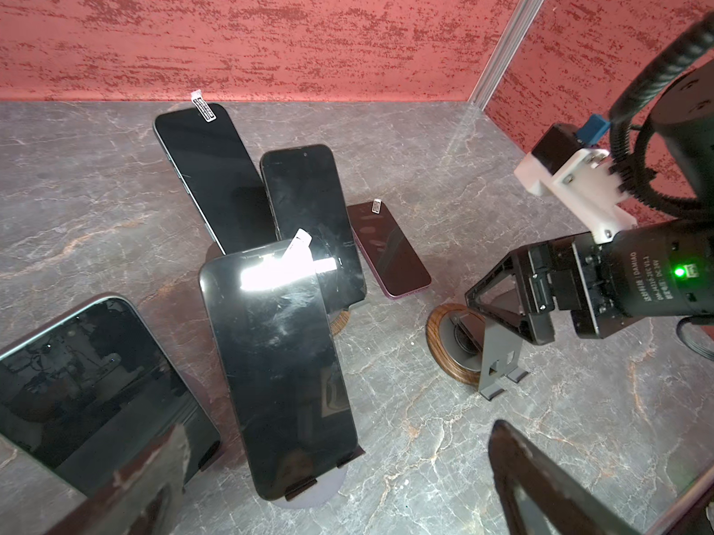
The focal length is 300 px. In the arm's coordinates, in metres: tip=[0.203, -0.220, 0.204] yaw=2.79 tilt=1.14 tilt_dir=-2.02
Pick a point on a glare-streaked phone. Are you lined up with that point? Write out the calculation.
Glare-streaked phone: at (83, 390)
Going straight down, the gripper lands at: (294, 481)
Offset right in the image ≈ -0.118 m
Offset up in the image ≈ 0.034 m
Image right, in the arm's axes = (cos(yaw), sin(yaw)) = (cos(2.79), sin(2.79)) = (-0.939, 0.344)
Image up, in the arm's axes = (-sin(yaw), cos(yaw)) = (-0.344, -0.939)
Move = offset right × image right + offset up × image up = -0.118 × (-0.939, 0.344) + 0.034 × (-0.344, -0.939) = (0.099, -0.073) m
New position = tip + move = (0.203, -0.220) + (0.099, -0.073) = (0.302, -0.293) m
Distance to move = √(0.099² + (-0.073)²) = 0.123 m
Lined up (within 0.02 m)? 0.123 ≥ 0.02, so no
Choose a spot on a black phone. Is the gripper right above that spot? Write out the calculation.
Black phone: at (208, 155)
Going straight down, the gripper lands at: (294, 481)
Offset right in the image ≈ -0.104 m
Offset up in the image ≈ 0.236 m
Image right, in the arm's axes = (cos(yaw), sin(yaw)) = (cos(2.79), sin(2.79)) = (-0.939, 0.344)
Image up, in the arm's axes = (-sin(yaw), cos(yaw)) = (-0.344, -0.939)
Move = offset right × image right + offset up × image up = -0.104 × (-0.939, 0.344) + 0.236 × (-0.344, -0.939) = (0.016, -0.257) m
New position = tip + move = (0.203, -0.220) + (0.016, -0.257) = (0.219, -0.477) m
Distance to move = √(0.016² + (-0.257)²) = 0.257 m
Lined up (within 0.02 m)? 0.257 ≥ 0.02, so no
